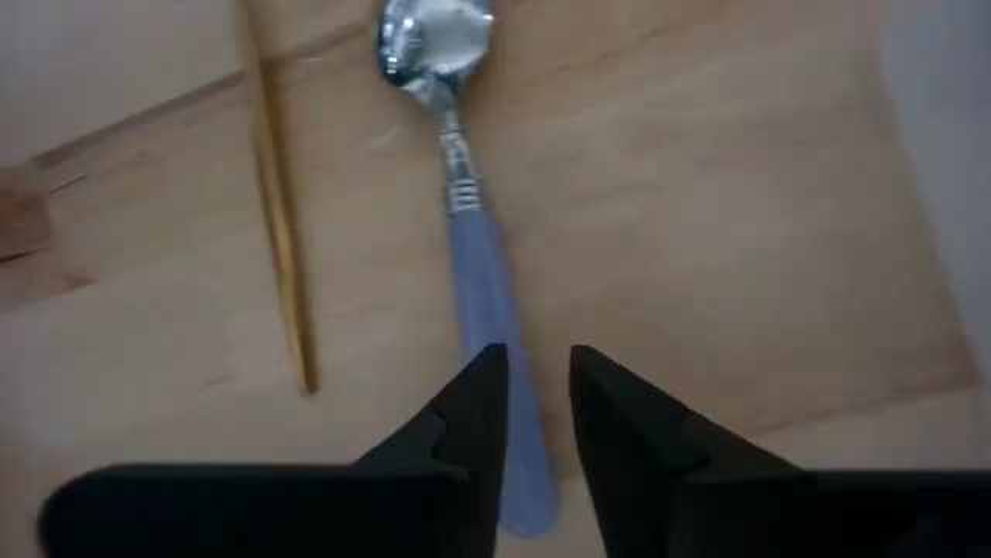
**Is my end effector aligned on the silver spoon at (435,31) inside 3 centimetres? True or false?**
false

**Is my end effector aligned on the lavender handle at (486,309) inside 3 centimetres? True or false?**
true

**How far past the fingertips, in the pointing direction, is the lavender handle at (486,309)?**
0.026 metres

